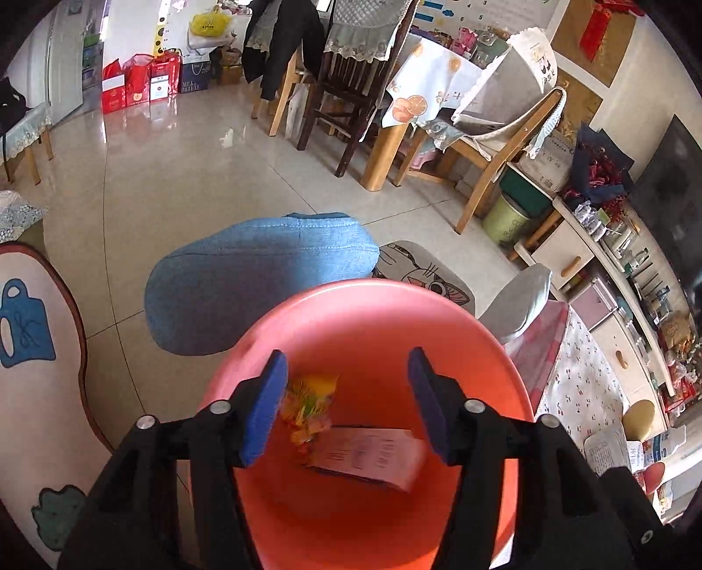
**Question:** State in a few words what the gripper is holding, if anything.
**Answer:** Nothing; it isn't holding anything.

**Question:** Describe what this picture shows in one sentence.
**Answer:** A gripper reaches over a large orange-pink basin holding a colorful packet and a pale pink box, in a tiled living area with chairs, a table and a cabinet in the background.

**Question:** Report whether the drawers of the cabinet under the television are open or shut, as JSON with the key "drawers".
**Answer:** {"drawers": "shut"}

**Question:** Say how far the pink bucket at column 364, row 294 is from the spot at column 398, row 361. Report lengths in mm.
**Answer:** 74

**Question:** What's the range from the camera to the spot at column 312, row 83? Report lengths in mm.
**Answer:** 1086

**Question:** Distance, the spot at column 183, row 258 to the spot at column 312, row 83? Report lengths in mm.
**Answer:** 1360

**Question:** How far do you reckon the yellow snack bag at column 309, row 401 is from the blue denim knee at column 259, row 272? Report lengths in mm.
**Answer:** 116

